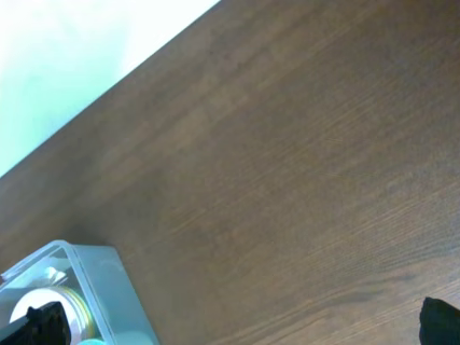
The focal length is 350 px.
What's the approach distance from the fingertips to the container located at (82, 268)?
253mm.
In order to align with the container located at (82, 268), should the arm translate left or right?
Left.
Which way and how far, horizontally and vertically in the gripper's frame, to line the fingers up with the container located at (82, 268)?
178mm to the left / 174mm down.
